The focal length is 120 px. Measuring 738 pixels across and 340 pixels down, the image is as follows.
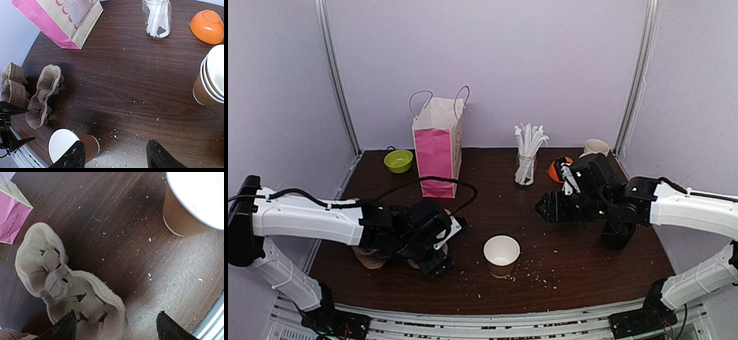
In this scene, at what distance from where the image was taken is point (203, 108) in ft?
0.673

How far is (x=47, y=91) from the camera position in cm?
33.4

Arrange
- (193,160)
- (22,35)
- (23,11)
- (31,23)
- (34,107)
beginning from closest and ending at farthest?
(193,160)
(23,11)
(34,107)
(22,35)
(31,23)

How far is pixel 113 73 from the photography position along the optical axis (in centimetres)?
31.0

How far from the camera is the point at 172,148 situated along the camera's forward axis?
20.1 cm

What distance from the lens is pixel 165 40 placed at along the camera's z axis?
0.293m

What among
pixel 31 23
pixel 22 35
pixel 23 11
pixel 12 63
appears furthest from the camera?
pixel 31 23

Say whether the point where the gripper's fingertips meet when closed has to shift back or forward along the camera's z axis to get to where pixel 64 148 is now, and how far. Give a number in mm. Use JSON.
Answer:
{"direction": "forward", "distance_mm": 91}

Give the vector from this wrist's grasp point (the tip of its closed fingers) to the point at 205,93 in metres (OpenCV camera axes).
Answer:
(0.145, -0.038, 0.057)

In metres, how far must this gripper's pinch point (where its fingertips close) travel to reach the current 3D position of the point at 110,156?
0.184

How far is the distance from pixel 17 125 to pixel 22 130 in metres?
0.056

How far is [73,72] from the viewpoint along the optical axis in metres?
0.360

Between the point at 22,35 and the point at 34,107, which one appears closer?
the point at 34,107

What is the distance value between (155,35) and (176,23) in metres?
0.096

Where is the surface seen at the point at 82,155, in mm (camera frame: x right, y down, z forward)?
(-27, 62, 86)

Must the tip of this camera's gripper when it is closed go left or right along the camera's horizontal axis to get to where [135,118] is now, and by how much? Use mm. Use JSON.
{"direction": "right", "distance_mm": 46}

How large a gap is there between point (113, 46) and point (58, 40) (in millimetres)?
190

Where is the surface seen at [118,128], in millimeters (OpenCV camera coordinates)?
(11, 104, 255)

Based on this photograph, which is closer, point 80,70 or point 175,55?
point 175,55

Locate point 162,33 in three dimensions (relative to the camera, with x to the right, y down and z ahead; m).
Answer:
(0.131, -0.132, 0.282)

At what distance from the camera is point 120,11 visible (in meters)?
0.398

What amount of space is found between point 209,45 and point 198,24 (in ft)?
0.211

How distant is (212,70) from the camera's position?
12.2 cm

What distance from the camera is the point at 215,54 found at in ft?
0.411

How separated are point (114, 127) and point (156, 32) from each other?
262mm

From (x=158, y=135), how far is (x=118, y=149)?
9.4 centimetres

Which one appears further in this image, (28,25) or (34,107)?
(28,25)
